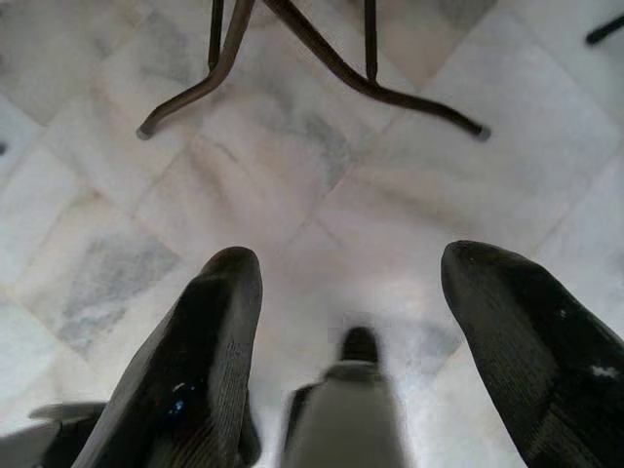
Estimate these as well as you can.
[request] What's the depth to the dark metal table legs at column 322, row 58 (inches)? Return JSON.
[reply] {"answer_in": 19}
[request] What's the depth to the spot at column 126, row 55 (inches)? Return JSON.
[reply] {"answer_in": 32}
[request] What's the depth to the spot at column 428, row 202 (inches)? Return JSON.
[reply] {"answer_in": 26}
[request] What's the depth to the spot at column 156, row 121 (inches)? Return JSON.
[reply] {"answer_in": 27}
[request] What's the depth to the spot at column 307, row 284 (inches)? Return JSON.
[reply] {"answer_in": 26}
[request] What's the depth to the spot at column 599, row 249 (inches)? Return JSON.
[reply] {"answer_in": 24}
